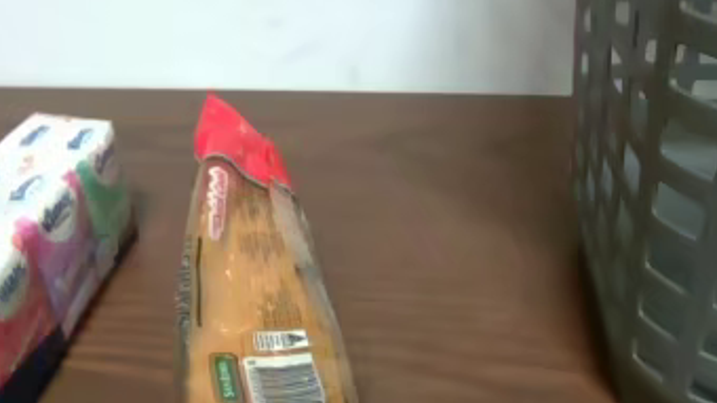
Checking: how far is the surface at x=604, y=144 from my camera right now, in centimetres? about 28.1 centimetres
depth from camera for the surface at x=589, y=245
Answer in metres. about 0.354 metres
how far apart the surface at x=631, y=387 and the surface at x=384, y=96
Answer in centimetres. about 37.5 centimetres
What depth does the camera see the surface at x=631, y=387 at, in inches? about 11.2 inches
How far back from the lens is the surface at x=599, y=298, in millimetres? about 321 millimetres
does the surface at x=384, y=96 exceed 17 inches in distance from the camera yes
